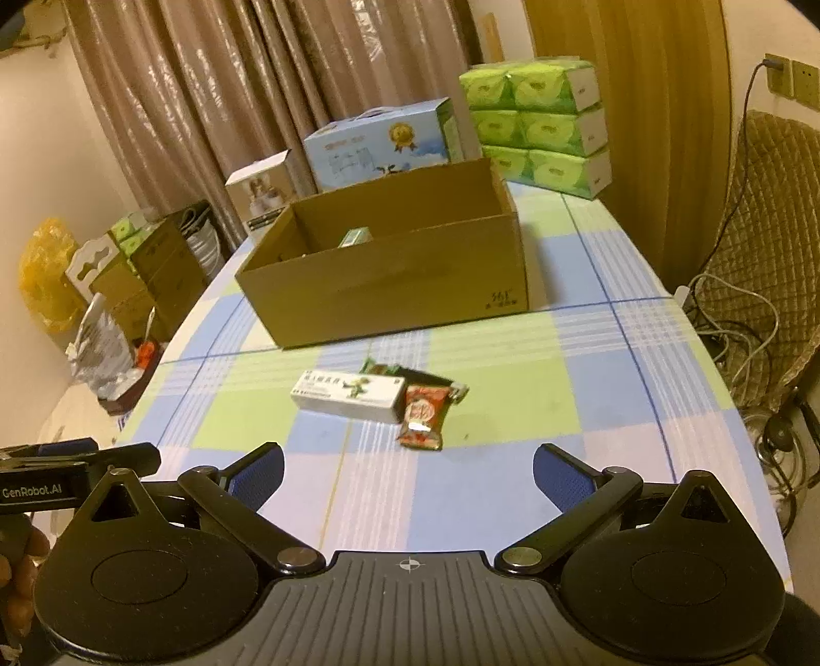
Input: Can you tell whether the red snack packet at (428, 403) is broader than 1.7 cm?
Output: Yes
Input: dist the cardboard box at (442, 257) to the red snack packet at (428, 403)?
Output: About 15 cm
